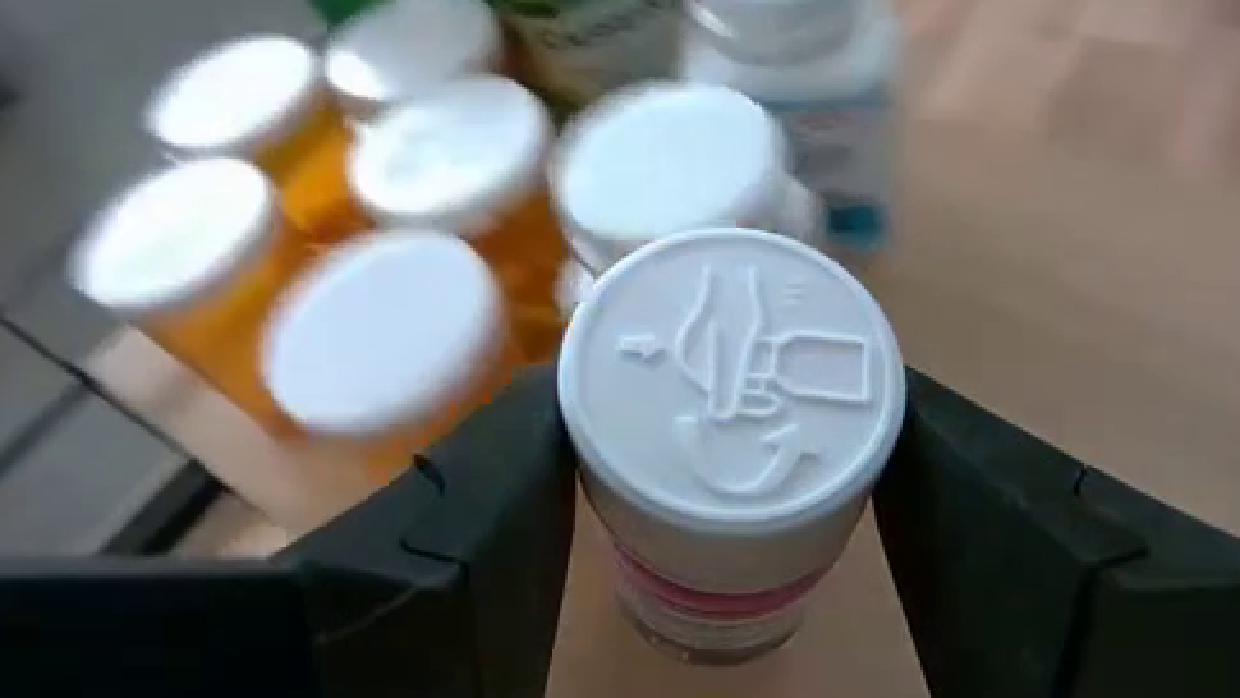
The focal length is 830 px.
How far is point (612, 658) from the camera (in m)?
0.173
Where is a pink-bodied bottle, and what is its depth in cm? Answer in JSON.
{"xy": [735, 428], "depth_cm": 8.6}
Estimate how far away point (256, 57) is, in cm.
22.4
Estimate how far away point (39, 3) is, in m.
2.583
